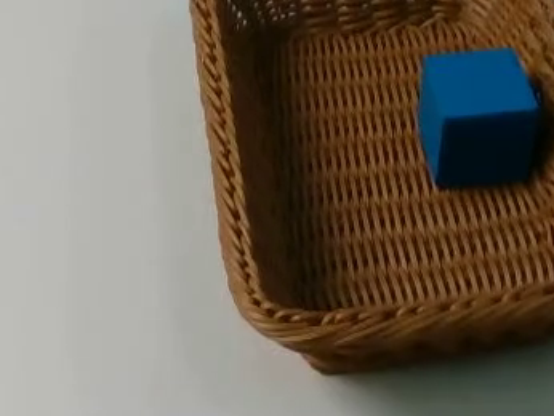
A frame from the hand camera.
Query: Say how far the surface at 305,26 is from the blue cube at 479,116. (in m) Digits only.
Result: 0.171
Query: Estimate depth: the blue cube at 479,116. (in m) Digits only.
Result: 0.489
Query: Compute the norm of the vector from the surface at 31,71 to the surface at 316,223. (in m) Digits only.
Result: 0.225
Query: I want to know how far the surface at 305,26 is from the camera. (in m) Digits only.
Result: 0.622
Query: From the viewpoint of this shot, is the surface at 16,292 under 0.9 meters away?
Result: Yep
